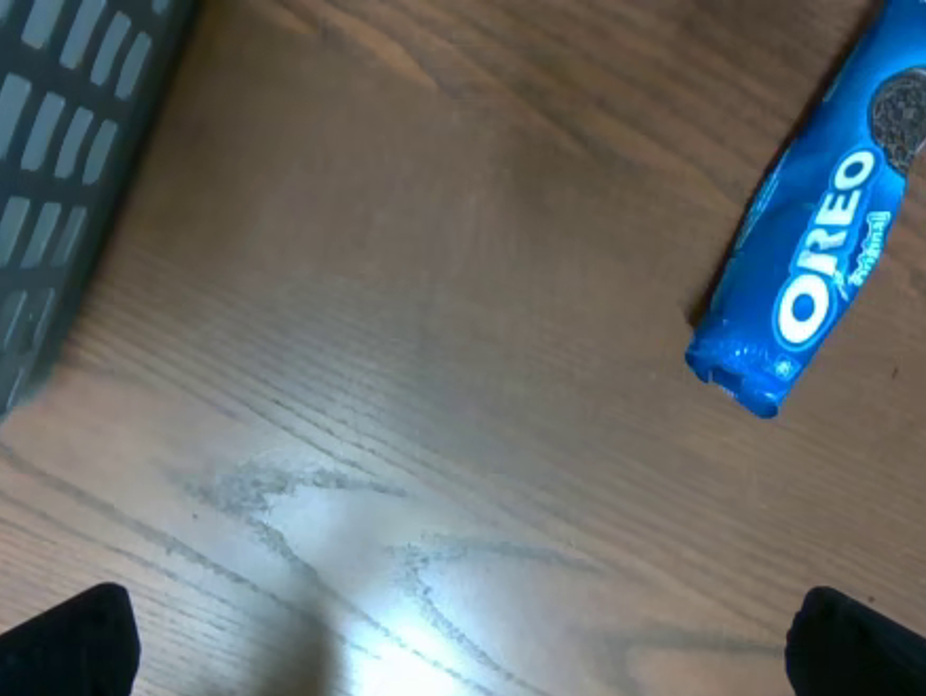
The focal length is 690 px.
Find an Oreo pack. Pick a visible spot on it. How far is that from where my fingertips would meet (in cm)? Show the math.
Where the fingertips would meet: pixel (449, 625), depth ≈ 9.5 cm
Oreo pack: pixel (821, 214), depth ≈ 29.2 cm
Forward = object depth - fingertip depth = 29.2 - 9.5 = 19.7 cm
Right of the fingertips ≈ 15.7 cm
Down from the fingertips ≈ -10.5 cm
Total distance = √(forward² + right² + down²) = √(19.7² + 15.7² + (-10.5)²) = 27.3 cm
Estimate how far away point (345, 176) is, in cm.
32.1
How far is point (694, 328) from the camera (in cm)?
33.0
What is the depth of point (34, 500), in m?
0.342
